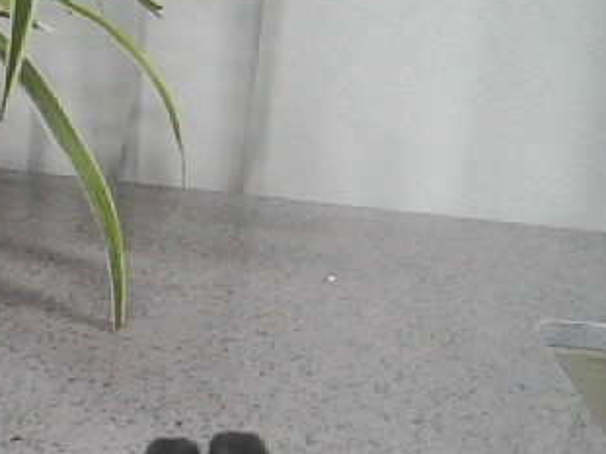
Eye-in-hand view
Q: From where this photo was taken, how far away is the spot at pixel (318, 110)? Use meters.
A: around 0.683m
Q: Which is closest to the camera between the spot at pixel (135, 121) and the spot at pixel (176, 267)?
A: the spot at pixel (176, 267)
Q: What is the distance between the camera and the spot at pixel (57, 16)? Use meters.
A: around 0.658m
Q: Between the spot at pixel (225, 221) and the spot at pixel (10, 267), which is nearer the lens?
A: the spot at pixel (10, 267)
Q: Say how far the spot at pixel (289, 254) is from the spot at pixel (10, 267). Use meters.
A: around 0.171m
Q: In this picture, how far from the camera is the spot at pixel (289, 254)? Use meters.
A: around 0.590m
